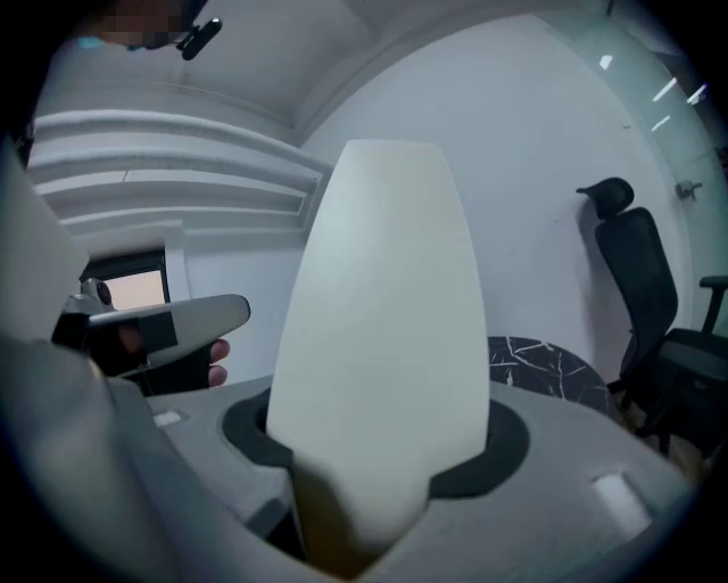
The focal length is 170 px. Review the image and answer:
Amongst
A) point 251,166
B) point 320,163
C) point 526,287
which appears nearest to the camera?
point 526,287

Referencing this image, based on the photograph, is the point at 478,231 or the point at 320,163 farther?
the point at 320,163

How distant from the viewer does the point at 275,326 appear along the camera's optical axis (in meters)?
1.018

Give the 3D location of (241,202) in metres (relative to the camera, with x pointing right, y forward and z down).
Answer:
(-0.968, 1.079, -0.663)

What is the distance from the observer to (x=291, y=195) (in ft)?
4.369

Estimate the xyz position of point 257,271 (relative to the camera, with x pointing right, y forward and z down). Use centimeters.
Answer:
(-73.5, 104.4, -10.8)

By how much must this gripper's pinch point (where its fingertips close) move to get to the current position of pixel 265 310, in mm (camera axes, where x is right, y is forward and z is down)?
(-638, 895, 92)

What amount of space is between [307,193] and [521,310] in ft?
5.607

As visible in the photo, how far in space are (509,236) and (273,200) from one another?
167.4cm

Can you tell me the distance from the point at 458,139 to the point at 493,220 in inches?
18.72

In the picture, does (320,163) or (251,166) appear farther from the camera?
(320,163)

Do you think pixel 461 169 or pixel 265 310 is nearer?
pixel 461 169

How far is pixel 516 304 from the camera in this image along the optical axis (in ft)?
2.230

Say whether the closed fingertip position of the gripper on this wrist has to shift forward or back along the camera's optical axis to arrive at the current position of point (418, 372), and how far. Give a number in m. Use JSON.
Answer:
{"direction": "back", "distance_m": 0.055}

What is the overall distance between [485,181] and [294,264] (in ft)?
4.427

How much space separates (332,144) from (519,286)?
158.4cm

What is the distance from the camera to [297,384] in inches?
2.13

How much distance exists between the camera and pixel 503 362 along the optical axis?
43.6 centimetres

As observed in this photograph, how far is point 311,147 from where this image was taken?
1261 mm

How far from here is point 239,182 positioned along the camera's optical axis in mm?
964

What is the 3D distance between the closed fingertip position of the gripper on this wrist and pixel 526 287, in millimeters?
939

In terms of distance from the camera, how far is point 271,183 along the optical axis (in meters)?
1.167

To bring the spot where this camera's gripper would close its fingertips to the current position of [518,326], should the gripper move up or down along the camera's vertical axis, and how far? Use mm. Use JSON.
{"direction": "down", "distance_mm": 140}

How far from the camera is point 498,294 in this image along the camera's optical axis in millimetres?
727

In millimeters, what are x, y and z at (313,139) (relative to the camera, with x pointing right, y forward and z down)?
(-481, 1233, -1339)

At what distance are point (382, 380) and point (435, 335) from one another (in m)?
0.023

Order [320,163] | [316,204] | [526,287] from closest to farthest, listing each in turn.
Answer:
[526,287]
[320,163]
[316,204]
